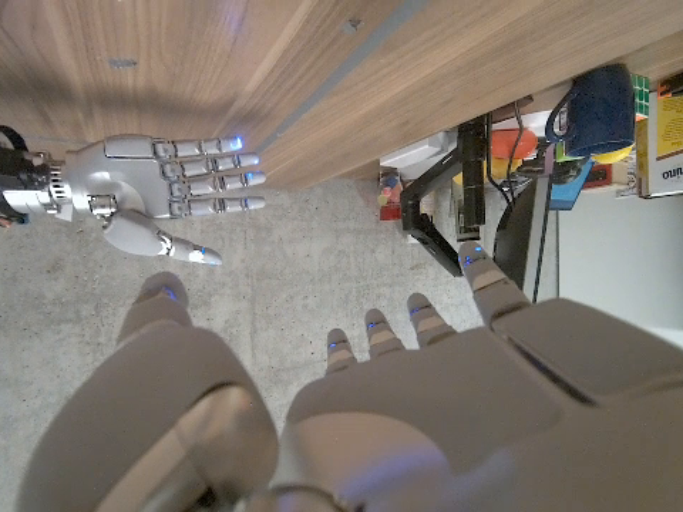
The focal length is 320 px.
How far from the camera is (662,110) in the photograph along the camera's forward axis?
59.6 centimetres

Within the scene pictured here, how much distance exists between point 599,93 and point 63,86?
0.695m

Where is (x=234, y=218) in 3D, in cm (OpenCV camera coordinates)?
(-30.1, -9.5, 86.6)

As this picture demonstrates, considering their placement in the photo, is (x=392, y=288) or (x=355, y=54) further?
(x=392, y=288)

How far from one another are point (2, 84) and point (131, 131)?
0.149 meters

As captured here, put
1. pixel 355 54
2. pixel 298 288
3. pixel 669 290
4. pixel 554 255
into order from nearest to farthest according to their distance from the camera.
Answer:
pixel 355 54
pixel 298 288
pixel 669 290
pixel 554 255

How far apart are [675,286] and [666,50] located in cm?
166.4

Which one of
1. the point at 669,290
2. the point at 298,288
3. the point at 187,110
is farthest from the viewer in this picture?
the point at 669,290

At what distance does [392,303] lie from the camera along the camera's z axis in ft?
3.979

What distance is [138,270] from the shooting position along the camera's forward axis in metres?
0.720

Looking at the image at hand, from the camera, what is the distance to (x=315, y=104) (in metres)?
0.432

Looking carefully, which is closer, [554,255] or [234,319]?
[234,319]

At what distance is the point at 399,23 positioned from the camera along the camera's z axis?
0.292 meters

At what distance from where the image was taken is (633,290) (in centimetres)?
172.4

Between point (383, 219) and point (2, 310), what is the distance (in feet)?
3.429

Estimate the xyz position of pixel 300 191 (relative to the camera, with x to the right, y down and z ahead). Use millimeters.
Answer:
(-131, -186, 1000)

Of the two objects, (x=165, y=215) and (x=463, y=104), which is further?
(x=463, y=104)

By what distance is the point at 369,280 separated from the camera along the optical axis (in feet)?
3.768

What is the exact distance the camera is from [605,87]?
48.5 centimetres

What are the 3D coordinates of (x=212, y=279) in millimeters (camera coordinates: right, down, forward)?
(-346, 59, 820)

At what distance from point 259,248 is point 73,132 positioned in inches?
19.48

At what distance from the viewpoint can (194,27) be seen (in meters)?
0.274

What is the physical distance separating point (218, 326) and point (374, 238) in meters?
0.618
